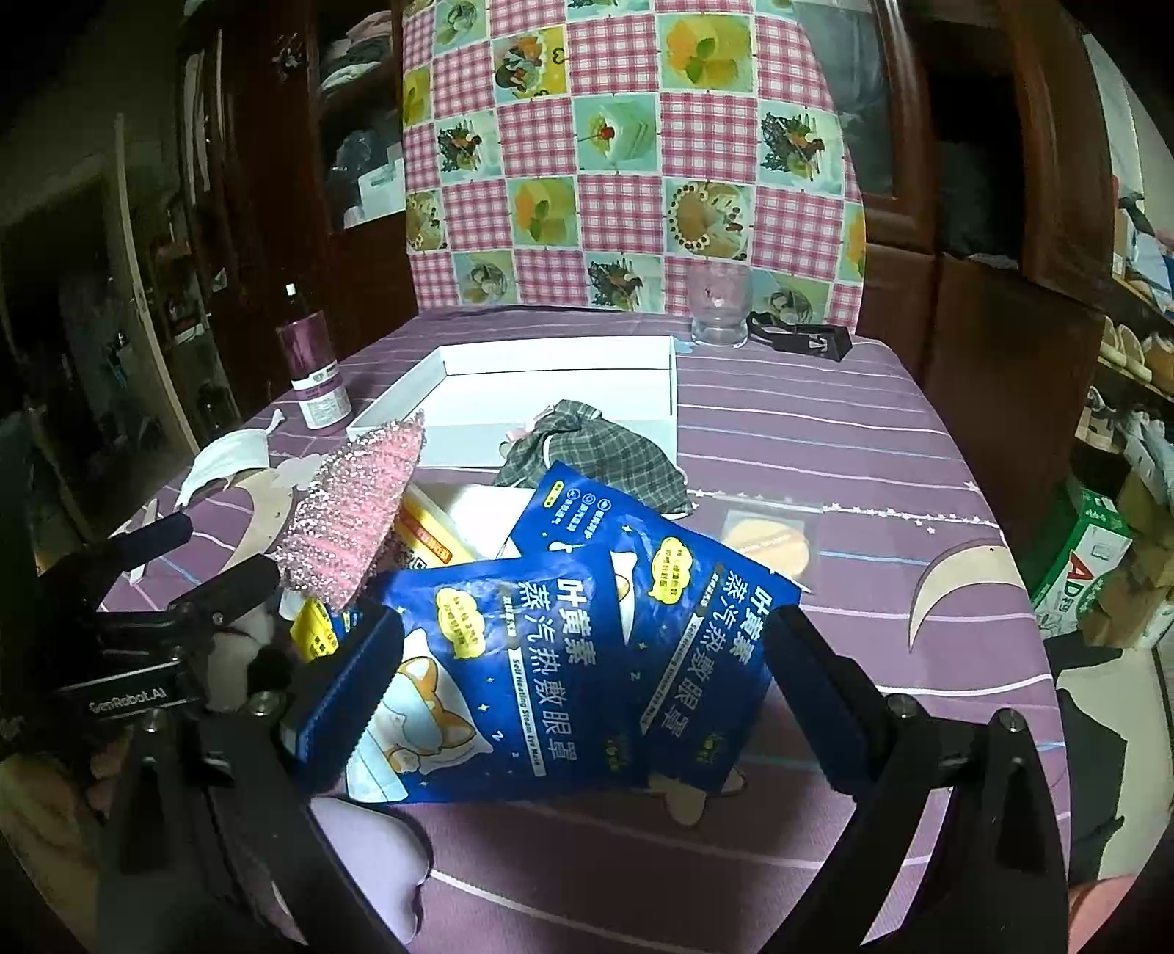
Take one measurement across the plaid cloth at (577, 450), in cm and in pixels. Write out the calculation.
True span ≈ 9.4 cm
Edges: (519, 440), (676, 467)
Apparent span = √((676 − 519)² + (467 − 440)²) = 159 px
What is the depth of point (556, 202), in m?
0.577
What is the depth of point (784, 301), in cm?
56.7
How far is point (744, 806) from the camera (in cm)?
13.2
